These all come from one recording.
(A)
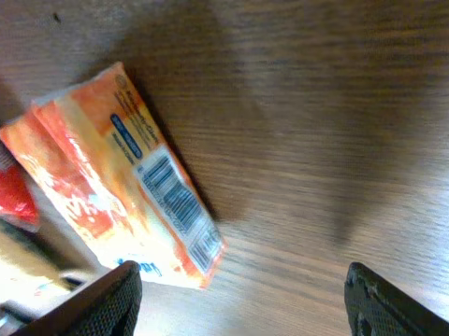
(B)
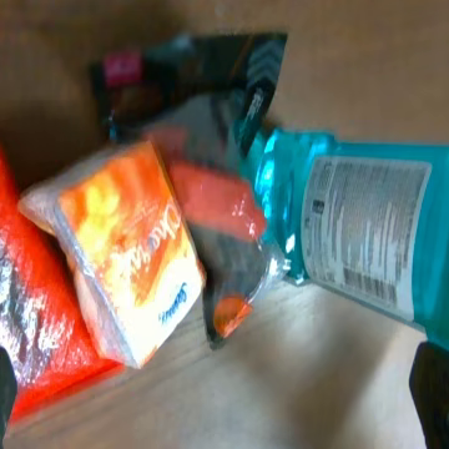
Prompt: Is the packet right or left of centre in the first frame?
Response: left

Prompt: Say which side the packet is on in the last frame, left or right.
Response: left

